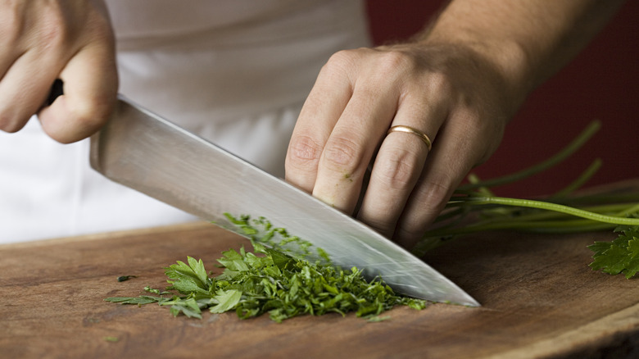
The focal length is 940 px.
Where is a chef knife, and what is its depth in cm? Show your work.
Location: (251, 194)
Edges: (100, 132), (477, 302)
Apparent size = sqrt((477 - 100)**2 + (302 - 132)**2) = 414 px
Real size ~ 20.4 cm
Distance from the camera = focal length * real size / apparent size = 940 * 20.4 / 414 = 46.3 cm
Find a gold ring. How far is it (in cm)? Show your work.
Location: (413, 132)
Edges: (391, 127), (432, 143)
Apparent size = sqrt((432 - 391)**2 + (143 - 127)**2) = 44 px
Real size ~ 2.1 cm
Distance from the camera = focal length * real size / apparent size = 940 * 2.1 / 44 = 44.9 cm
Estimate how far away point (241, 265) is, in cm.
44.7
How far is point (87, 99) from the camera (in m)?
0.444
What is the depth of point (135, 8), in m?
0.596
